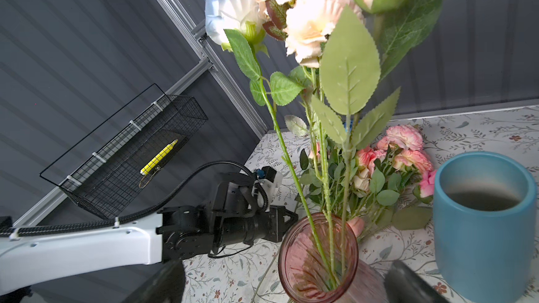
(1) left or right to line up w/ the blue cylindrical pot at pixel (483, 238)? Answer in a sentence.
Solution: To grasp the blue cylindrical pot at pixel (483, 238), the jaws have to slide right.
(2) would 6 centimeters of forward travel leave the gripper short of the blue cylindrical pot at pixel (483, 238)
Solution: yes
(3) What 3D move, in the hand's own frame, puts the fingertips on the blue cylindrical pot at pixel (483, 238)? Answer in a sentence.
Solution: It's 18.6 centimeters to the right, 6.8 centimeters down and 8.3 centimeters forward in the gripper's frame.
